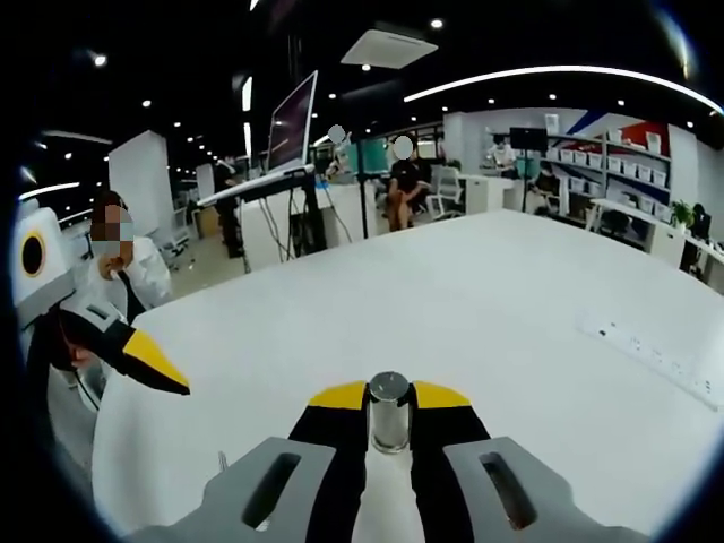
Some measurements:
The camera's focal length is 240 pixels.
Please compute the straight-line distance between the bare metal pin at 387,413 and point 562,179. Measure in feet.
17.7 ft.

Of point 535,172 and the bare metal pin at 387,413, which sits deeper in the scene?
Point 535,172.

how far is it point 424,196 to point 483,140
Measure in feet.
12.8 ft.

the camera and point 424,196 less than 20 ft apart? (yes/no)
Yes.

